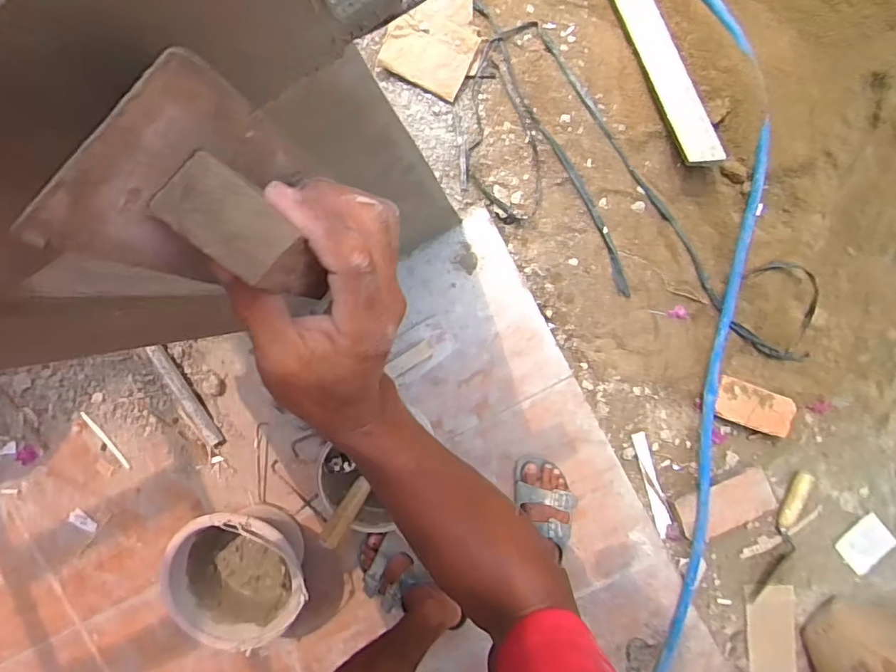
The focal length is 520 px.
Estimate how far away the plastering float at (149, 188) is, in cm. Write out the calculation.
Edges: (13, 231), (299, 233)
True size ≈ 10.7 cm
Size in the image = √((299 − 13)² + (233 − 231)²) = 286 px
Depth = focal length × true size ÷ size in the image = 520 × 10.7 ÷ 286 = 19.5 cm
